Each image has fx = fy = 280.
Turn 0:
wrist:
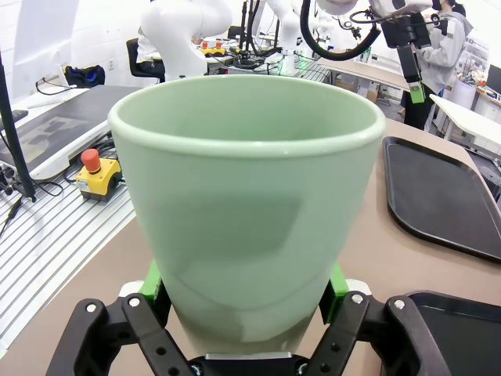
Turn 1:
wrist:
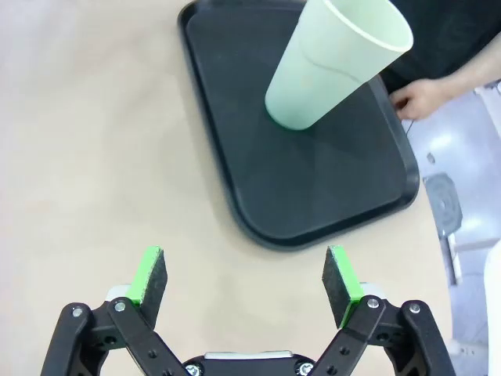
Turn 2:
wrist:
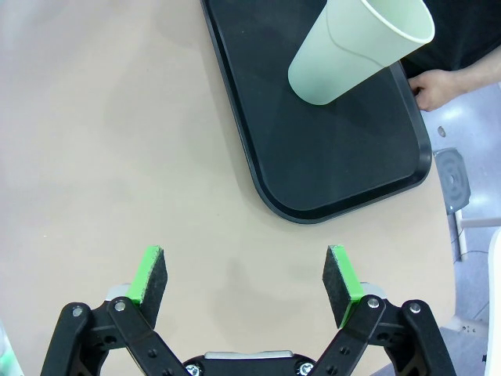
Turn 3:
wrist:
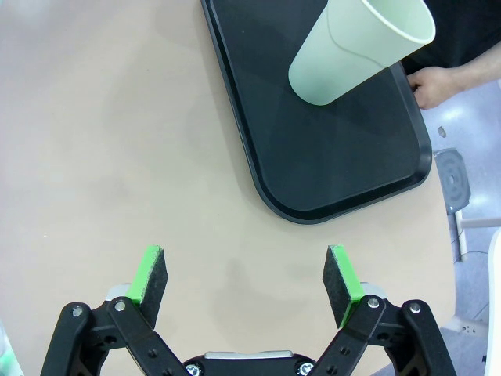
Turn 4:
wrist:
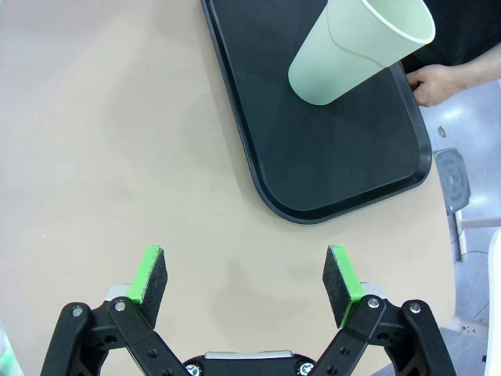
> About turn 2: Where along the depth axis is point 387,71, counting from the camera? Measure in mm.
354 mm
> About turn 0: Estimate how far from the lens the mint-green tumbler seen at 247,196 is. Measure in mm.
58 mm
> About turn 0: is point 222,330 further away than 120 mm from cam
no
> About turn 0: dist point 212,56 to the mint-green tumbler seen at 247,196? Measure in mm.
1914 mm
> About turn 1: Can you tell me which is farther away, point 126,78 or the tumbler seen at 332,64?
point 126,78
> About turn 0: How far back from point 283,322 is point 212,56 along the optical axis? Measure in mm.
1624 mm
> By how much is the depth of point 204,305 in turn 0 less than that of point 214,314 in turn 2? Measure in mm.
178 mm
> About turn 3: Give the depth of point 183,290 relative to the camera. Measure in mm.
261 mm
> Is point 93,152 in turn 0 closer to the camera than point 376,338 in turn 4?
no
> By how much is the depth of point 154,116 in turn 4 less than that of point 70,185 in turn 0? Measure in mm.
314 mm
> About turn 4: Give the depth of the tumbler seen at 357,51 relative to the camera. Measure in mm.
198 mm
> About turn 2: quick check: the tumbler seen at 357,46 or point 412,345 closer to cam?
point 412,345
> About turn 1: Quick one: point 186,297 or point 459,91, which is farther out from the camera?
point 459,91
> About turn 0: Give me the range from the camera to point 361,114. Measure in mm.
88 mm
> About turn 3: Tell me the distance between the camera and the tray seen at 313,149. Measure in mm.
308 mm
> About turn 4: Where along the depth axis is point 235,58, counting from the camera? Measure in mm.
300 mm
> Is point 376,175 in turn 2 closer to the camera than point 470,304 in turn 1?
yes
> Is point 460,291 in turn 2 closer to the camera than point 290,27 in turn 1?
no
